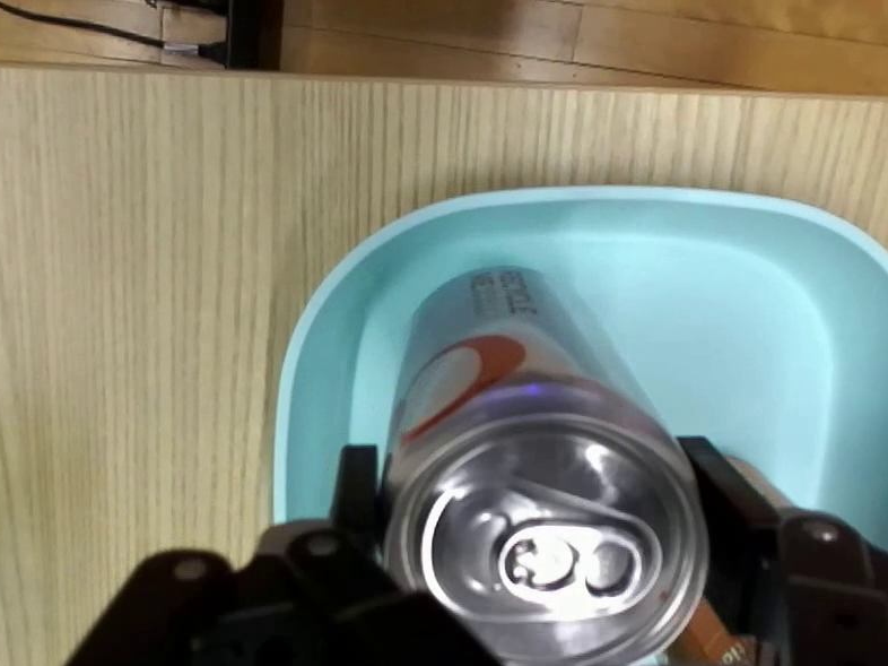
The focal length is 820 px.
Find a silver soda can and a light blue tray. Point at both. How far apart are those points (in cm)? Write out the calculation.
Silver soda can: pixel (548, 527), depth ~ 13.8 cm
Light blue tray: pixel (758, 309), depth ~ 24.9 cm
Difference across the image ~ 10.0 cm
Depth difference = 24.9 - 13.8 = 11.1 cm
Total distance = sqrt(difference across the image**2 + depth difference**2) = sqrt(10.0**2 + 11.1**2) = 14.9 cm
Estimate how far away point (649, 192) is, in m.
0.212
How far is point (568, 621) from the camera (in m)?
0.144
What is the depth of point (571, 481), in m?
0.137
